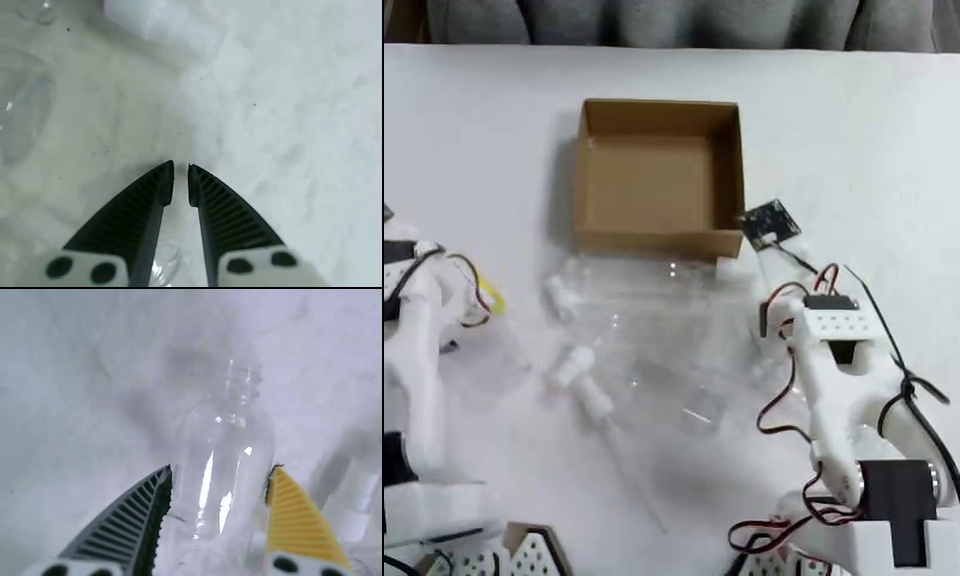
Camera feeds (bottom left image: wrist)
point (x=4, y=497)-point (x=156, y=370) closer to camera: Point (x=156, y=370)
depth to point (x=336, y=429): 14cm
measured depth of point (x=26, y=462): 14cm
nearest pick (point (x=57, y=476), point (x=125, y=511)): Point (x=125, y=511)
camera depth of point (x=362, y=366): 13cm
straight-line distance point (x=156, y=370) to point (x=362, y=366): 10cm
point-to-point distance point (x=4, y=497)–point (x=57, y=476): 3cm
